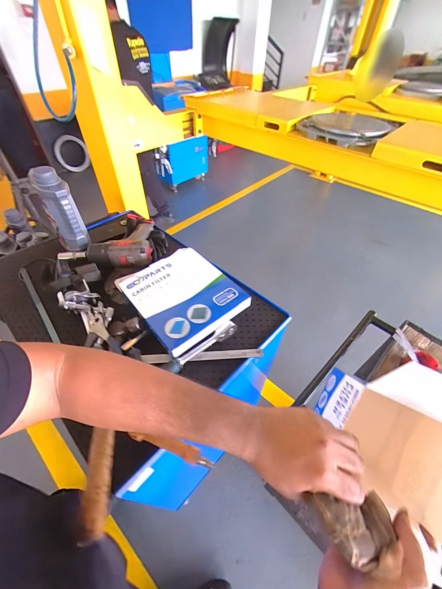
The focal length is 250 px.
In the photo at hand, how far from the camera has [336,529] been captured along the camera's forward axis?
23.5 cm

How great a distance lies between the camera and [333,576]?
24.1 cm

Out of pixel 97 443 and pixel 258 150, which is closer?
pixel 97 443

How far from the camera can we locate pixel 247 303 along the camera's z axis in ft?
1.832

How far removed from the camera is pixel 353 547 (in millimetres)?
228

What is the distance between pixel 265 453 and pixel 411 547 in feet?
0.506

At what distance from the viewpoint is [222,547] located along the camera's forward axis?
1007 mm

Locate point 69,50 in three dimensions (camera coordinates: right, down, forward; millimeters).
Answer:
(-572, -921, 937)

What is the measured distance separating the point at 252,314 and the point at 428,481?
38.3cm

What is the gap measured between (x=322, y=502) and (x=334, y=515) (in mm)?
13

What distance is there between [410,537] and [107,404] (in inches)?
13.14

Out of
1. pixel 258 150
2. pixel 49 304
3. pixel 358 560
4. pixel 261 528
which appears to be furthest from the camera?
pixel 258 150

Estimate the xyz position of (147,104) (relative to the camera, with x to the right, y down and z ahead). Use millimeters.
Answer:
(-357, -926, 1207)

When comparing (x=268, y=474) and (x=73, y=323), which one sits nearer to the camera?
(x=268, y=474)

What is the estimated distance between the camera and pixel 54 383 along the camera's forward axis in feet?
0.878

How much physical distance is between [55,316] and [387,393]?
638mm

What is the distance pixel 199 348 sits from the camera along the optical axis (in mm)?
505

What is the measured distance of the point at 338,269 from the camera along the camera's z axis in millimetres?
2224

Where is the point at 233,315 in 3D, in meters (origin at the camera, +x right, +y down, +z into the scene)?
(0.028, 0.047, 0.546)

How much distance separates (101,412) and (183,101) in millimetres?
1750

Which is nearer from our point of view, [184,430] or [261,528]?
[184,430]

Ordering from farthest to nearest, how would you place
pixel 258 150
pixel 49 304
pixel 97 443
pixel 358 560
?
pixel 258 150, pixel 49 304, pixel 97 443, pixel 358 560

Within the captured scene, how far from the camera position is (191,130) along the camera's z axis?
1471 millimetres
